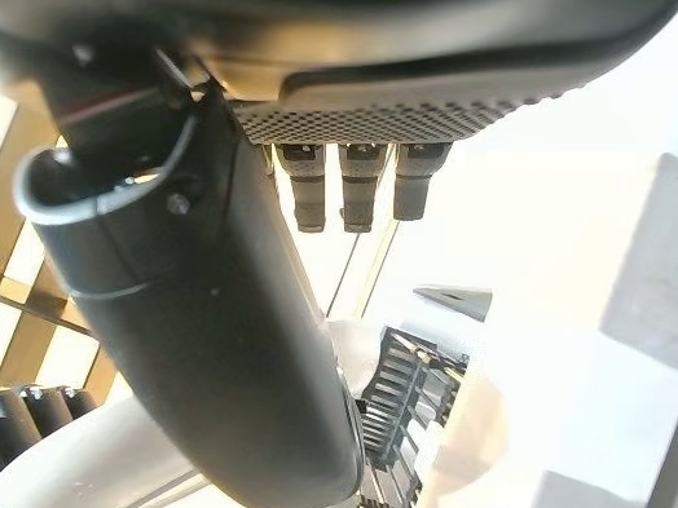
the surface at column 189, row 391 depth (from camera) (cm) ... 6.9
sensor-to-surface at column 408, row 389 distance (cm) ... 57.5
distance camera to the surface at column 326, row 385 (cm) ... 8.2
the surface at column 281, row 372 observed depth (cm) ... 7.3
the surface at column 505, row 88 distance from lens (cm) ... 6.4
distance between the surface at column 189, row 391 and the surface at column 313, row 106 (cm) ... 5.6
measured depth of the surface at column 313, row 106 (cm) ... 7.0
